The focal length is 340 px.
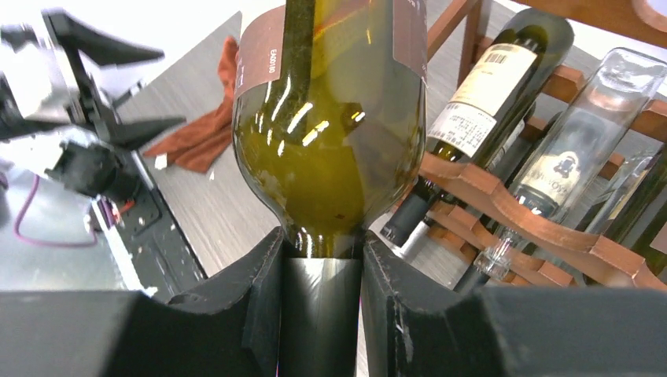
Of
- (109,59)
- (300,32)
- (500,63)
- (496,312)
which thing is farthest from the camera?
(109,59)

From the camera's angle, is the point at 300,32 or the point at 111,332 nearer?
the point at 111,332

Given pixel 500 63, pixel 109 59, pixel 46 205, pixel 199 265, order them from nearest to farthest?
pixel 500 63 < pixel 109 59 < pixel 199 265 < pixel 46 205

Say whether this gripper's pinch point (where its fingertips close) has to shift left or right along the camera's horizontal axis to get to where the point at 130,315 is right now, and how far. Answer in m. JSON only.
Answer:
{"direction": "left", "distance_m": 0.019}

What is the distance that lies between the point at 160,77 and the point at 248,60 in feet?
2.530

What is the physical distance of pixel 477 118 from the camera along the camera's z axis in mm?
339

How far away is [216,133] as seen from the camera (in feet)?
2.123

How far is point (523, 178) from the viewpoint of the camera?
33.4 centimetres

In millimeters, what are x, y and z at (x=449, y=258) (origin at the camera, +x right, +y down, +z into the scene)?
(171, 93, 483)

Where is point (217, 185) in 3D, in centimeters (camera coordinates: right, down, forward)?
(-20.5, -1.3, 62.4)

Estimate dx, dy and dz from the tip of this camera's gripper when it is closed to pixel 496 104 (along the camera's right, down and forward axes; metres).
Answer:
(0.171, -0.106, 0.190)

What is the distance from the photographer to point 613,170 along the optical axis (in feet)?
1.406

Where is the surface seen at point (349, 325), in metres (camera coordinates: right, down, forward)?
(0.007, 0.044, 0.113)

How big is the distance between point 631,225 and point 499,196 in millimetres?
146

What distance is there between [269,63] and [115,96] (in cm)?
85.3

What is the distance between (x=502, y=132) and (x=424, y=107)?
0.268 m

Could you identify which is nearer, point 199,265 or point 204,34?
point 199,265

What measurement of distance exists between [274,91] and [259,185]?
3.2 cm

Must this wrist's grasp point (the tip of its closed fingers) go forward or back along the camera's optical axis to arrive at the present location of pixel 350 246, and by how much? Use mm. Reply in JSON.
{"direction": "back", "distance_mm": 33}

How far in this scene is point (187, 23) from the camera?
0.809 metres

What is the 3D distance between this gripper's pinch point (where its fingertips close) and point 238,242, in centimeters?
45.5

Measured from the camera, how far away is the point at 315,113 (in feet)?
0.337

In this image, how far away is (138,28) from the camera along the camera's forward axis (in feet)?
2.474

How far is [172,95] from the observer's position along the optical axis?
28.89 inches

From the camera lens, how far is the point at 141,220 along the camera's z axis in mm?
633

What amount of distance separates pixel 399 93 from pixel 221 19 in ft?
2.655

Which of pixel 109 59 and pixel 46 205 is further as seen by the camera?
pixel 46 205
